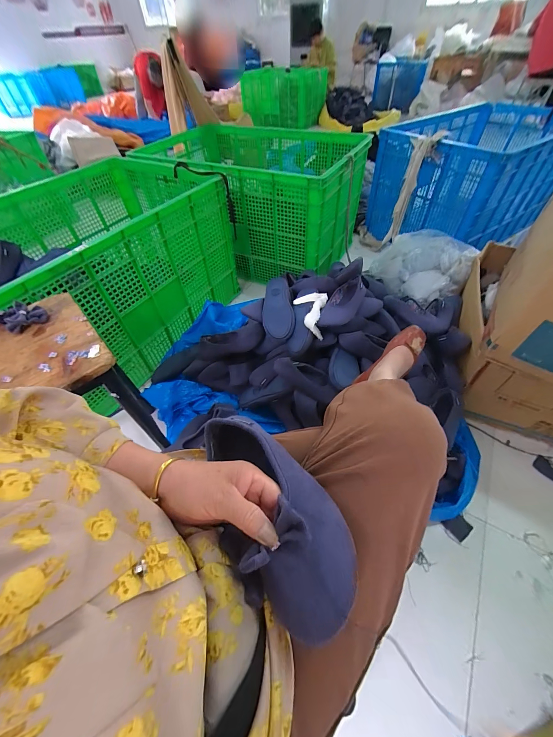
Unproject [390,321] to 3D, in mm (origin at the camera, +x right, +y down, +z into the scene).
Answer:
(407, -169, 977)

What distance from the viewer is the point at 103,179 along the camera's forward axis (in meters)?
1.312

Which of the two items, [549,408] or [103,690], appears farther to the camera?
[549,408]

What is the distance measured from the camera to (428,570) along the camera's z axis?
2.301ft

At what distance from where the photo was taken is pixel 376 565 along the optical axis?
0.837ft

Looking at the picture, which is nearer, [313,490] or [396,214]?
[313,490]

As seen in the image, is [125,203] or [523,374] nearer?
[523,374]

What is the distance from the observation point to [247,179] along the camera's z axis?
1.161 meters

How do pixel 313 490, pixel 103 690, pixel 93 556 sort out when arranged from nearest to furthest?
pixel 103 690 → pixel 93 556 → pixel 313 490

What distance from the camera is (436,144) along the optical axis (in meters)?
1.295

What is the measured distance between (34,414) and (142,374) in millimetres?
911

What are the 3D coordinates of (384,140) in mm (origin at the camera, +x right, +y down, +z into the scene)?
(613, -1301, 1561)

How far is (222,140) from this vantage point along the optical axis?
5.583 feet

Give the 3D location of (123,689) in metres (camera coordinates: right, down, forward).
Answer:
(-0.075, 0.157, 0.134)

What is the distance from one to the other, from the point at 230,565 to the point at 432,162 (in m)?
1.828

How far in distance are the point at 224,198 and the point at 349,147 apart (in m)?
0.862

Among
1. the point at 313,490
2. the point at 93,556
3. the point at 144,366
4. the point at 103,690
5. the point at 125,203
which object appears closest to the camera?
the point at 103,690

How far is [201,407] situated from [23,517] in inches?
34.56

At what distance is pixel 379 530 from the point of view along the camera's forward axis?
0.260 meters

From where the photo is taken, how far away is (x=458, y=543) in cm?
73.7

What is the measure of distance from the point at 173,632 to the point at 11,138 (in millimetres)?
2693

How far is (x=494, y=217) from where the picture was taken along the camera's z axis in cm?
146.1

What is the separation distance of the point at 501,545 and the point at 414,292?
3.136ft
